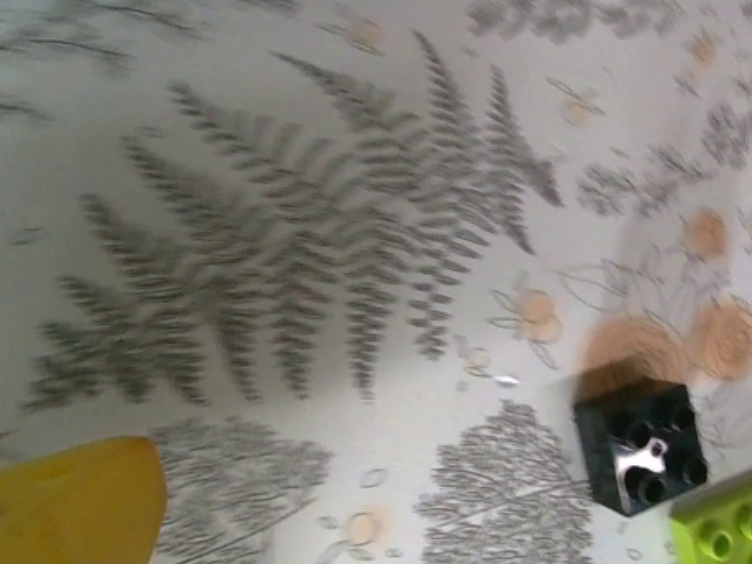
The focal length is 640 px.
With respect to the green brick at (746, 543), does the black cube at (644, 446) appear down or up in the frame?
up
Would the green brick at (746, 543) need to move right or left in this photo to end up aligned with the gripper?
left
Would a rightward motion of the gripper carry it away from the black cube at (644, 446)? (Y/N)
N
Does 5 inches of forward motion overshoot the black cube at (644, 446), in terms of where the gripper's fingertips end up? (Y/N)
Y
